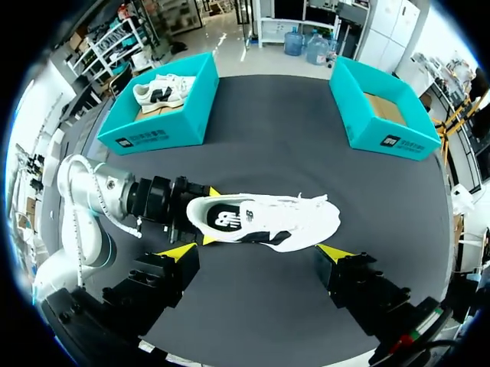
To grasp the sneaker at x=285, y=223, the gripper must open about 0.09 meters.
The image puts the shoebox at x=371, y=124 at a depth of 0.28 meters.
Seen from the camera, the dark insole at x=223, y=217 lies at a depth of 0.31 meters.
